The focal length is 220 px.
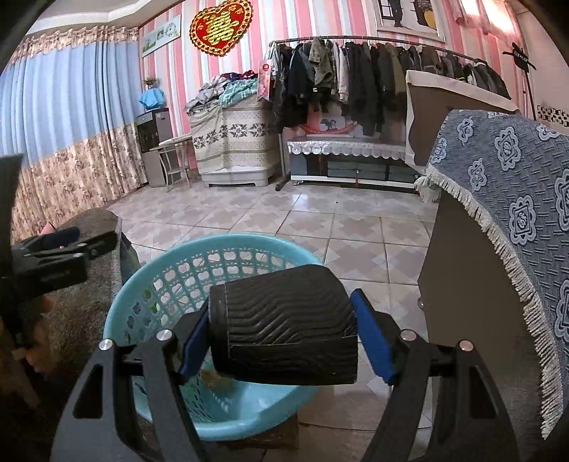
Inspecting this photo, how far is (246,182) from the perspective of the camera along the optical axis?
196.8cm

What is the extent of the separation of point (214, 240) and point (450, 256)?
0.57 m

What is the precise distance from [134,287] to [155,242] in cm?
126.0

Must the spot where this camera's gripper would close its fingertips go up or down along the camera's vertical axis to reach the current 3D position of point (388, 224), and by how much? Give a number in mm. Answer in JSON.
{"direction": "up", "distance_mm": 96}

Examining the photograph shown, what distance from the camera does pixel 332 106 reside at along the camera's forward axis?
5.734 feet

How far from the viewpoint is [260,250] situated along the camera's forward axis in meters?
0.28

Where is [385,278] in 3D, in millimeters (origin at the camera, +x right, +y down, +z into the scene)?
(434, 192, 865)

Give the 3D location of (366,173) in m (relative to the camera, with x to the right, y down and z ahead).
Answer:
(0.678, -0.500, 1.690)

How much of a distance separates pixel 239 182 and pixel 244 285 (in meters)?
1.98

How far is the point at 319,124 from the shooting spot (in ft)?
6.27

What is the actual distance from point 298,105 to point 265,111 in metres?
0.28

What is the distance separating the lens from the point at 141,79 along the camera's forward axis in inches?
77.88

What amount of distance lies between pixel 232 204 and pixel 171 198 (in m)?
0.81

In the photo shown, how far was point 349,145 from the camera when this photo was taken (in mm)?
1613

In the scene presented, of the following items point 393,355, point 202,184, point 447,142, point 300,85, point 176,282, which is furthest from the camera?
point 202,184

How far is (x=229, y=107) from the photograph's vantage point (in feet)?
5.25

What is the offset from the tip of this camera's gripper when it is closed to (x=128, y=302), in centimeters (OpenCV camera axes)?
(-18.4, 4.4, 6.9)

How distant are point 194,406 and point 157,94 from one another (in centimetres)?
306.7

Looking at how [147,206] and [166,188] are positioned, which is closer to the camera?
[147,206]

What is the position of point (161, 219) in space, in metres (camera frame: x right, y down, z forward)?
(-1.010, -0.116, 1.588)

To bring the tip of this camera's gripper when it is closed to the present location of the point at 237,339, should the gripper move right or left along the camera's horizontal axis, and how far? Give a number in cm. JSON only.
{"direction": "left", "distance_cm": 2.3}

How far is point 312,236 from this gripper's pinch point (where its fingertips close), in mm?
1075

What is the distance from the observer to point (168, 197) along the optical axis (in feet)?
6.75

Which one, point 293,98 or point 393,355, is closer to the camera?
point 393,355

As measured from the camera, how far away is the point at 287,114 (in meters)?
1.53

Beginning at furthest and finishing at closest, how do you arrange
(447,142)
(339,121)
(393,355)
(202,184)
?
(202,184)
(339,121)
(447,142)
(393,355)
